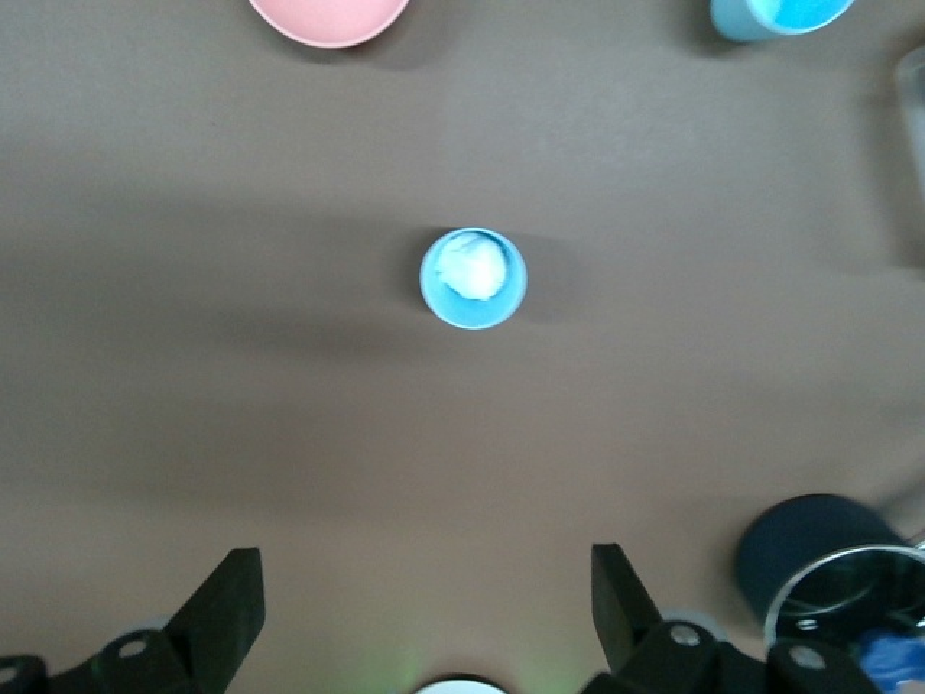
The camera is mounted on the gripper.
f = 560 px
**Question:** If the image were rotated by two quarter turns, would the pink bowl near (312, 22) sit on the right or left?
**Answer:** Right

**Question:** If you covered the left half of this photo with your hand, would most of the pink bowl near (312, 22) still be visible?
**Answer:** No

